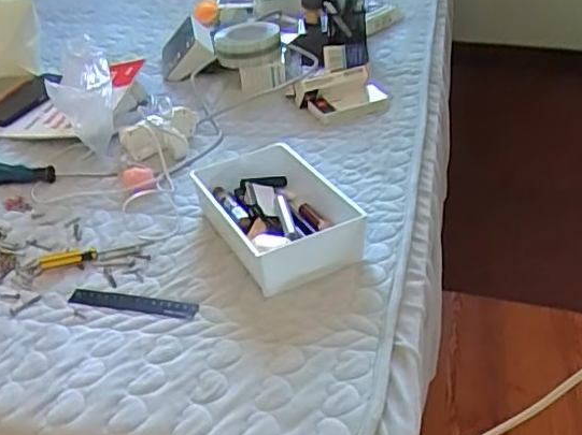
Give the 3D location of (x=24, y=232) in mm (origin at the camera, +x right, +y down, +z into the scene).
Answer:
(-363, 20, 885)

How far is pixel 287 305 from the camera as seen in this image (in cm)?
74.0

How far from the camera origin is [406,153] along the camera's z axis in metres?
0.983

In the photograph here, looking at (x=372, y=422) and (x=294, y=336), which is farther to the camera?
(x=294, y=336)

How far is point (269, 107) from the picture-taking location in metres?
1.125

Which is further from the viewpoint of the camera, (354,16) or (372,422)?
(354,16)

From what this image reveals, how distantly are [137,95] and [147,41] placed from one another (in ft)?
1.052

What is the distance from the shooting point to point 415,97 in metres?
1.142

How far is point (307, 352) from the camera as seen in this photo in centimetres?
67.9

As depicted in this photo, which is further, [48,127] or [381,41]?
[381,41]

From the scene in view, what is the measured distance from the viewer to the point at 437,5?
1486 mm

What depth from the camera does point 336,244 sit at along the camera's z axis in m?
0.765

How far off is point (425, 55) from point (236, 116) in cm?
40.1

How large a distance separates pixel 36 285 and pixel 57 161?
0.963 feet

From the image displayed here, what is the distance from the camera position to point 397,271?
77.4 cm

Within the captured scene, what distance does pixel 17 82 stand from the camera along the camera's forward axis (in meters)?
1.212

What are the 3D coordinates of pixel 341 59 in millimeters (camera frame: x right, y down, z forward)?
(93, -290, 1202)

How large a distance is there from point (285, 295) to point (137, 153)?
1.349 feet

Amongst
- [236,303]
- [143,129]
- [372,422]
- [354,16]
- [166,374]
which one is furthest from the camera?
[354,16]

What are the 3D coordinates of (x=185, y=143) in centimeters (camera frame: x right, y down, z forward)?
(-16.4, -11.5, 101.6)

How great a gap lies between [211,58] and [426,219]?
55.9 centimetres

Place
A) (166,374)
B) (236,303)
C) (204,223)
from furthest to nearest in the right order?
(204,223) → (236,303) → (166,374)

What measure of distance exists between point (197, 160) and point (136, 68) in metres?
0.214
